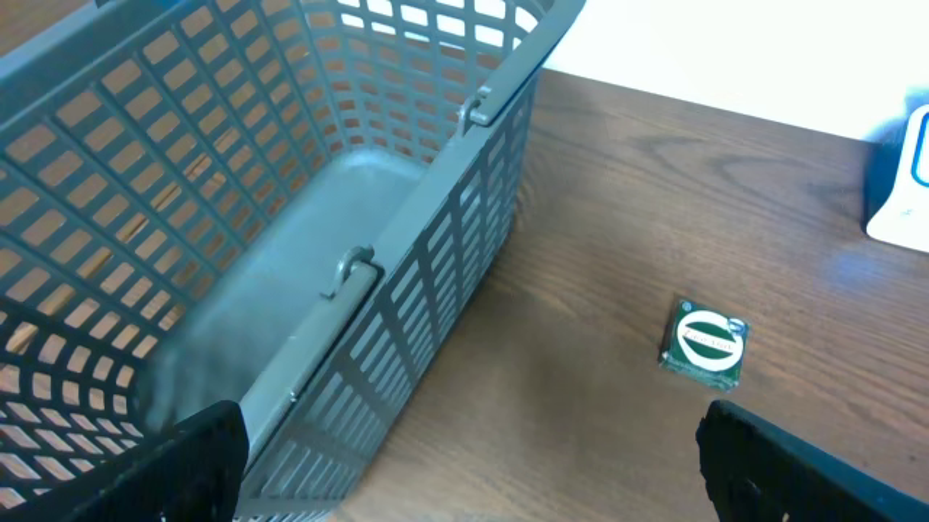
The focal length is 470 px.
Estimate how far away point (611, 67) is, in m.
0.629
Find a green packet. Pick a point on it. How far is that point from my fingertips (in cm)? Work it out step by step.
Where the fingertips would meet: pixel (464, 428), depth ≈ 9.5 cm
Green packet: pixel (707, 334), depth ≈ 42.0 cm
Forward = object depth - fingertip depth = 42.0 - 9.5 = 32.5 cm
Right of the fingertips ≈ 21.5 cm
Down from the fingertips ≈ 3.1 cm
Distance = sqrt(forward^2 + right^2 + down^2) = sqrt(32.5^2 + 21.5^2 + 3.1^2) = 39.1 cm
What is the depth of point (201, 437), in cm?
8.3
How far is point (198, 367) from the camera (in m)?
0.439
